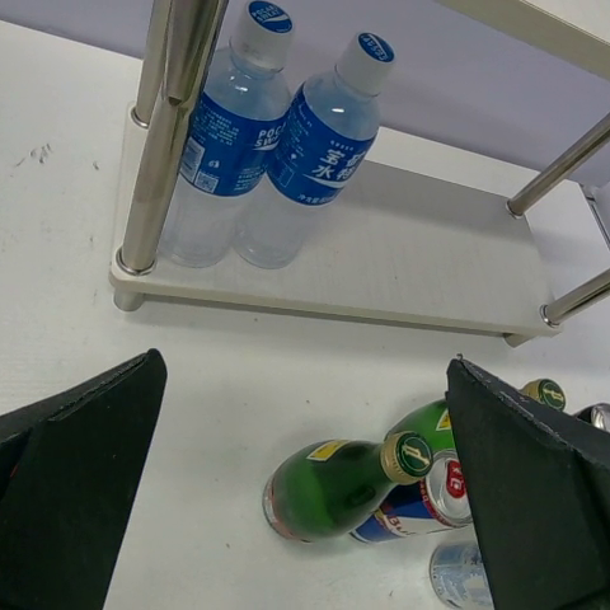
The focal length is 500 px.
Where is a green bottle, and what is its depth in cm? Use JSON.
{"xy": [332, 483], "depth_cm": 32.2}
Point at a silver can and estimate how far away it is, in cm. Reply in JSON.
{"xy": [603, 416], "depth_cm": 42.0}
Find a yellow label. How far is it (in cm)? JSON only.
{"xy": [327, 450], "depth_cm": 34.3}
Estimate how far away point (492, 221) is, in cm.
62.3
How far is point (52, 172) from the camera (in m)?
0.471
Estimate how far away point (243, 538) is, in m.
0.395
